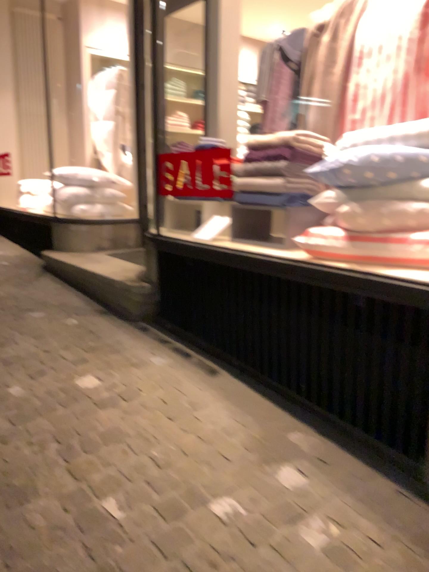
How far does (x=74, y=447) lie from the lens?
1800 mm

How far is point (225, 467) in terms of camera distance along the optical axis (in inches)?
68.6

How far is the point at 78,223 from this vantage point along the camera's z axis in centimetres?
426

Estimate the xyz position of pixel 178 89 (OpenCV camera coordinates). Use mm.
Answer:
(-311, -1698, 4270)

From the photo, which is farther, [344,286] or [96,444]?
[344,286]

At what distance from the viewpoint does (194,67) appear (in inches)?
163

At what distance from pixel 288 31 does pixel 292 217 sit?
3.91ft

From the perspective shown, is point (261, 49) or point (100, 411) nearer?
point (100, 411)

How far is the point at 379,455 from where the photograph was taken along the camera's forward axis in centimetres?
192

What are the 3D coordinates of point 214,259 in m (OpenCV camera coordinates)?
(0.01, -0.11, 2.62)

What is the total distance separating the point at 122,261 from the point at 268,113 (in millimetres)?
1563

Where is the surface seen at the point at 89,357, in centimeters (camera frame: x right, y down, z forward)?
(-67, 42, 257)

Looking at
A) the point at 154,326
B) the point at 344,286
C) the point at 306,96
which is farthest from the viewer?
the point at 154,326

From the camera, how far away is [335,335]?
6.79ft

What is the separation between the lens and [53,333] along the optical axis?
2881 millimetres

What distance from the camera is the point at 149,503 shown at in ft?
5.09

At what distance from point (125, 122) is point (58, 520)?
366 cm

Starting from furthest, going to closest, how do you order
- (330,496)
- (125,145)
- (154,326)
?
(125,145), (154,326), (330,496)

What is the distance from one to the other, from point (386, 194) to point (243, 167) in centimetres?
74

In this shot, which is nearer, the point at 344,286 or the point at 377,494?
the point at 377,494

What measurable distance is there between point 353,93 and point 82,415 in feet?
6.83

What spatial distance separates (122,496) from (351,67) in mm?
2330

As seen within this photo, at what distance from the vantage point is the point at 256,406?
7.07ft
